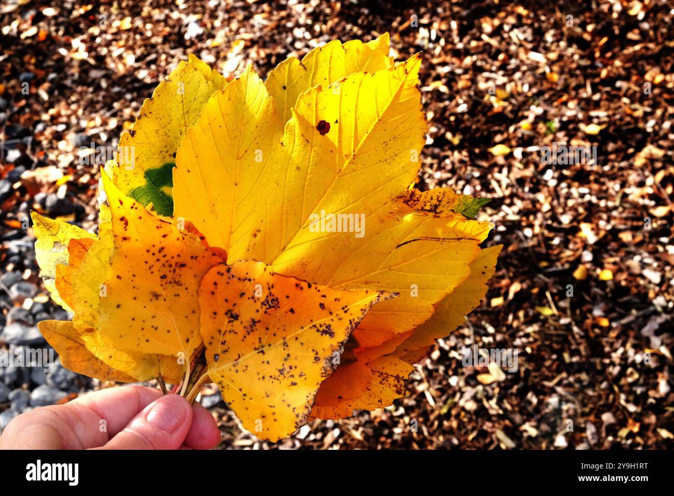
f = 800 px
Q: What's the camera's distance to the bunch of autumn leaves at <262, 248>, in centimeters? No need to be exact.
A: 34 centimeters.
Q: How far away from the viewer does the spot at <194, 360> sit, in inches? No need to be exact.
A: Roughly 14 inches from the viewpoint.
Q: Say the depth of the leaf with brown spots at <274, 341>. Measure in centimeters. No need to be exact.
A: It's about 34 centimeters away.
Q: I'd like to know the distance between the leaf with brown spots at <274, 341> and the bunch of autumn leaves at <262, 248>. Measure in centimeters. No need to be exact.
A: My estimate is 4 centimeters.
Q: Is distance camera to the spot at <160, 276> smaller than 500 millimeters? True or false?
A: True.
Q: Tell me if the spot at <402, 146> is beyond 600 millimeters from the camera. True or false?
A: False.
